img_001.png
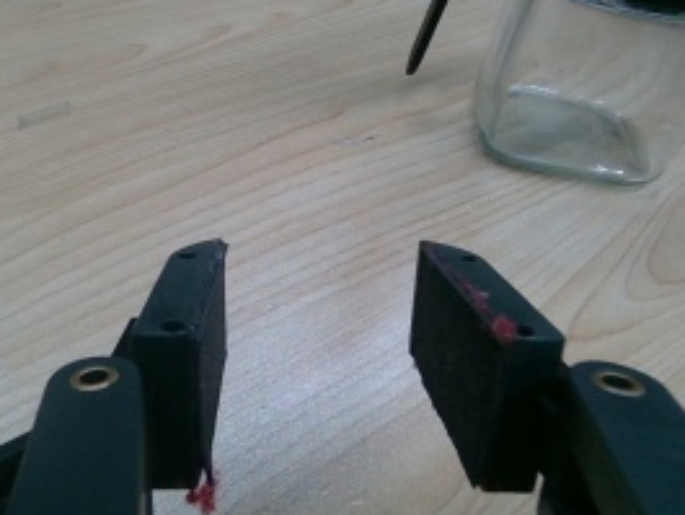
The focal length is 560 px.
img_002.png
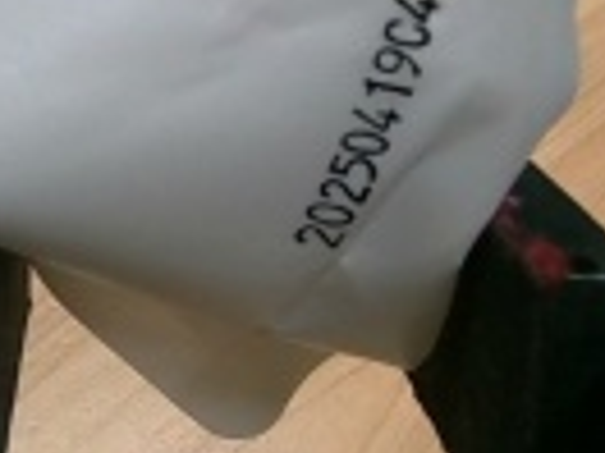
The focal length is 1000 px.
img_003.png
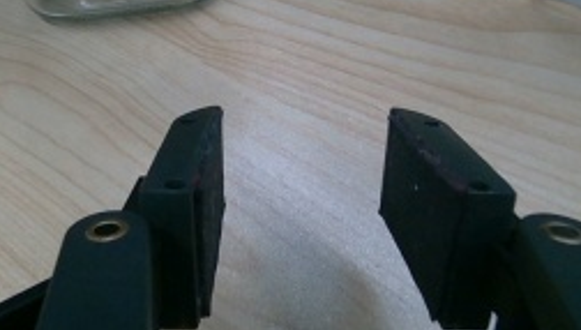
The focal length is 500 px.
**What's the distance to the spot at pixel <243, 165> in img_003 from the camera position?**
Its depth is about 140 millimeters.

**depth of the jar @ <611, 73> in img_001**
Looks like 204 millimeters.

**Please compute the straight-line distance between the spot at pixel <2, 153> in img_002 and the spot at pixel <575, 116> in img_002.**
About 267 millimeters apart.

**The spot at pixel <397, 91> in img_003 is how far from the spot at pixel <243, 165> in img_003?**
Roughly 54 millimeters.

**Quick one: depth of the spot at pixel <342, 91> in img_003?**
About 154 millimeters from the camera.

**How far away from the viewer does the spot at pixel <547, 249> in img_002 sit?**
74 millimeters, roughly.

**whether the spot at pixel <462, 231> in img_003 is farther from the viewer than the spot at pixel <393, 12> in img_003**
No.

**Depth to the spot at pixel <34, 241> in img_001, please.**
164 millimeters or so.

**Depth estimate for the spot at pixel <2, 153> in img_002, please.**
Approximately 59 millimeters.

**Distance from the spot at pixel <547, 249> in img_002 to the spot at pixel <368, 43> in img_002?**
About 22 millimeters.

